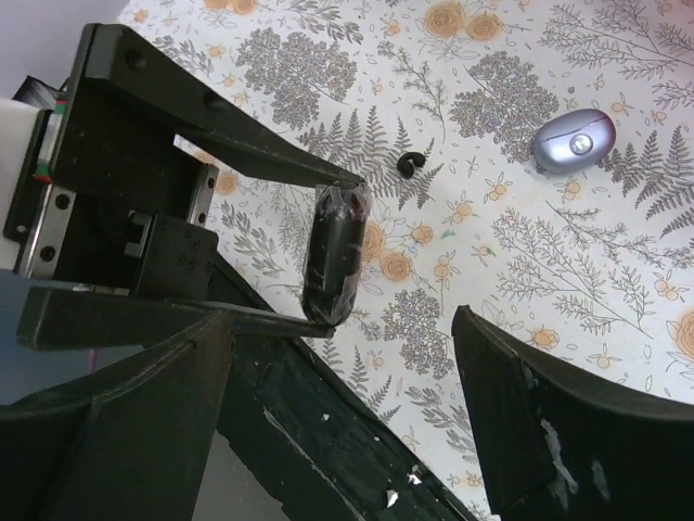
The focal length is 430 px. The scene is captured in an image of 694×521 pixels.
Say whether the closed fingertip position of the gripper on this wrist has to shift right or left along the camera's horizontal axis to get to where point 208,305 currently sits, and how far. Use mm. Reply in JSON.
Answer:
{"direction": "left", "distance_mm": 62}

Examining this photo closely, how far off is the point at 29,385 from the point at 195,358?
555mm

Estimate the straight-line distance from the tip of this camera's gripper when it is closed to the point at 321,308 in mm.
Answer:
39

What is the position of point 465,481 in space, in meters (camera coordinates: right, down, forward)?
(0.102, 0.186, 0.363)

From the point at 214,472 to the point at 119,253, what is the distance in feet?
1.069

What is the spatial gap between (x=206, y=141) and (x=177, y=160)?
0.036m

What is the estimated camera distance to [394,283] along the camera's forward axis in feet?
1.328

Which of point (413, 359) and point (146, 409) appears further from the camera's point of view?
point (413, 359)

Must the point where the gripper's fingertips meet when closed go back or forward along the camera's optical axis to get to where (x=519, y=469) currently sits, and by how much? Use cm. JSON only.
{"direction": "back", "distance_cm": 5.7}

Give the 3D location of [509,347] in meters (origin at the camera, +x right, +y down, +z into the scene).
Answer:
(0.040, 0.020, 0.105)

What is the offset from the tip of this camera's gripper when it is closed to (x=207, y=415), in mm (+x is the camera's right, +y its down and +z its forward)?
(-38, 23, -29)

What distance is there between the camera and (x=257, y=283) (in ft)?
1.465

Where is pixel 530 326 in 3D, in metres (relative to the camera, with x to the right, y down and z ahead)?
(0.158, 0.052, 0.366)

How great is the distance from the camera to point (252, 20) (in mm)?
496

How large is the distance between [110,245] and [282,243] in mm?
259

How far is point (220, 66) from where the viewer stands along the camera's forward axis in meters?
0.499

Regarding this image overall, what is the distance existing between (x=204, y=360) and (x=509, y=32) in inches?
16.87

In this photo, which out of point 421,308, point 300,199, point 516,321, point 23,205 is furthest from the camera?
point 300,199

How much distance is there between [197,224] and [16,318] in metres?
0.473

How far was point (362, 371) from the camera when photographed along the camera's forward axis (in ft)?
1.319

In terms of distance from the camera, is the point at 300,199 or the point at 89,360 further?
the point at 89,360

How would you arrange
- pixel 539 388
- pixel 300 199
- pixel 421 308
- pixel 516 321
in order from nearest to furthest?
1. pixel 539 388
2. pixel 516 321
3. pixel 421 308
4. pixel 300 199

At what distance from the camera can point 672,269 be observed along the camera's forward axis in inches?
13.41

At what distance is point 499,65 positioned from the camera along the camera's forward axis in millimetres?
404

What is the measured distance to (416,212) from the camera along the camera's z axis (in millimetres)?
408

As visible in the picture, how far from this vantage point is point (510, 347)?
0.105 metres

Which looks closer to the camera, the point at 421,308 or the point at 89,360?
the point at 421,308
